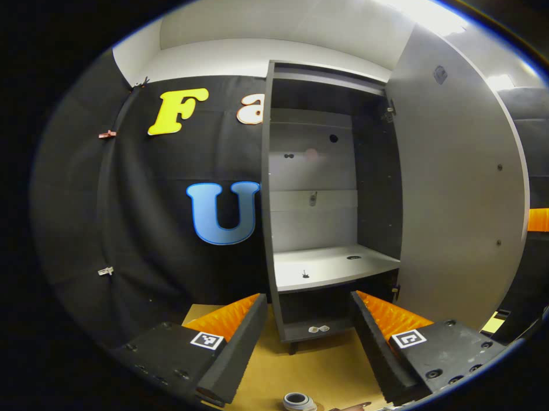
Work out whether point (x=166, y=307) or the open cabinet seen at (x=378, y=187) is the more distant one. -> Point (x=166, y=307).
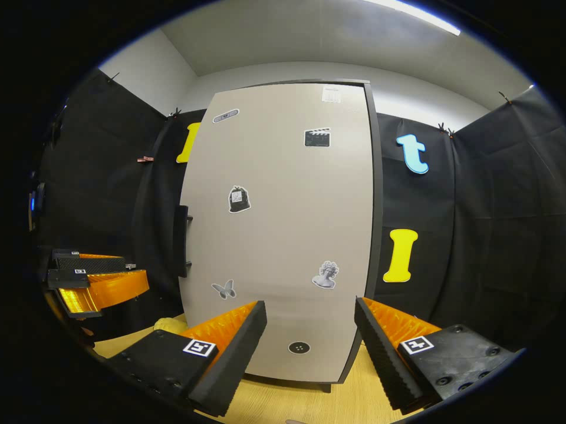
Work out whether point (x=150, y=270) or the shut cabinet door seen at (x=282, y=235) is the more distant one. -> Point (x=150, y=270).
